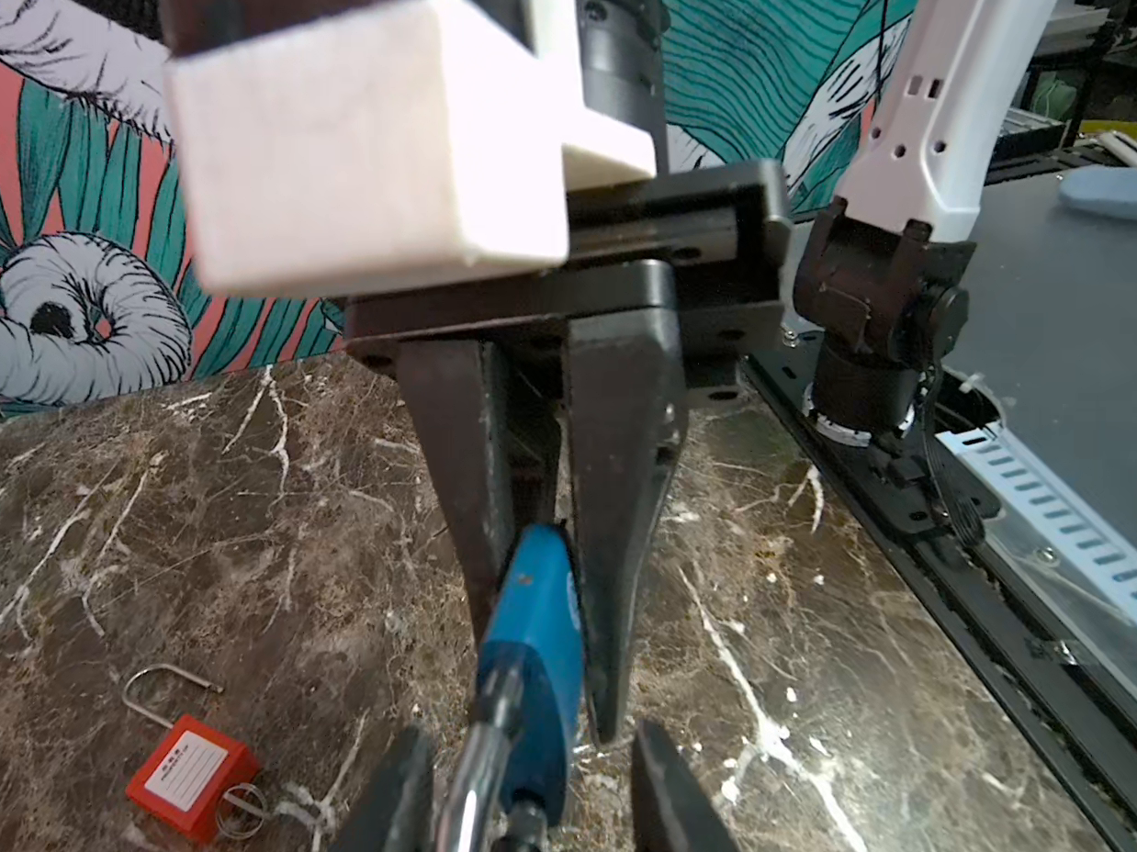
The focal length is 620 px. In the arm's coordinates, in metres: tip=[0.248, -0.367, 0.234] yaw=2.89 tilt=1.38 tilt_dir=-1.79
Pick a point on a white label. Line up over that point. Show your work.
White label: pixel (192, 760)
Spot straight below the gripper: (520, 760)
Offset right in the image ≈ -0.193 m
Offset up in the image ≈ 0.099 m
Image right, in the arm's axes = (cos(yaw), sin(yaw)) = (cos(2.89), sin(2.89)) = (-0.969, 0.249)
Image up, in the arm's axes = (-sin(yaw), cos(yaw)) = (-0.249, -0.969)
Move = offset right × image right + offset up × image up = -0.193 × (-0.969, 0.249) + 0.099 × (-0.249, -0.969) = (0.162, -0.144) m
Goal = tip + move = (0.248, -0.367) + (0.162, -0.144) = (0.410, -0.511) m
Length of the move = √(0.162² + (-0.144)²) = 0.217 m
Lined up already (within 0.02 m)? 0.217 ≥ 0.02, so no
